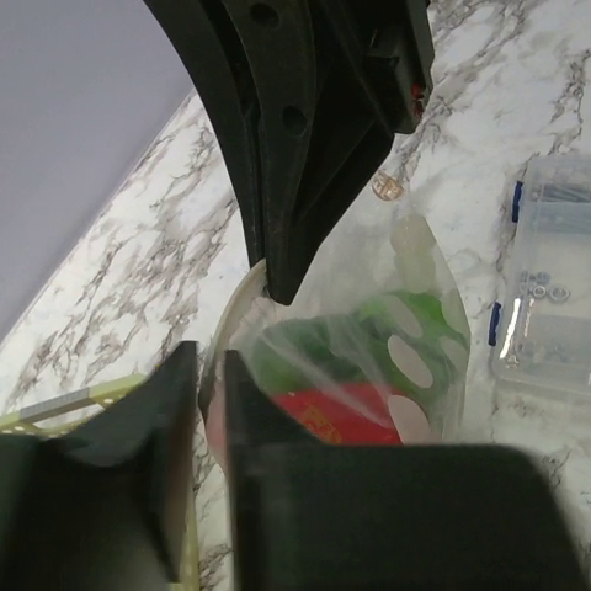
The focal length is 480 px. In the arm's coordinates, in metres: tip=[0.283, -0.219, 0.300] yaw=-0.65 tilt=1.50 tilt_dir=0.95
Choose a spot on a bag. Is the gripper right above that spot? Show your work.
Bag: at (362, 360)
Spot straight below the gripper: (374, 524)
Gap right in the picture ≈ 0.037 m (as if seen from straight overhead; perspective puts the point's pixel left of the landing spot)
Gap up in the picture ≈ 0.031 m
Picture right, in the arm's axes = (cos(yaw), sin(yaw)) = (cos(-0.65), sin(-0.65)) = (0.796, -0.605)
Picture up, in the arm's axes = (-sin(yaw), cos(yaw)) = (0.605, 0.796)
Move = gap right × picture right + gap up × picture up = 0.037 × (0.796, -0.605) + 0.031 × (0.605, 0.796) = (0.048, 0.002) m
Goal = tip + move = (0.283, -0.219) + (0.048, 0.002) = (0.331, -0.217) m
Length of the move = √(0.048² + 0.002²) = 0.048 m
Lined up (within 0.02 m)? 0.048 ≥ 0.02, so no
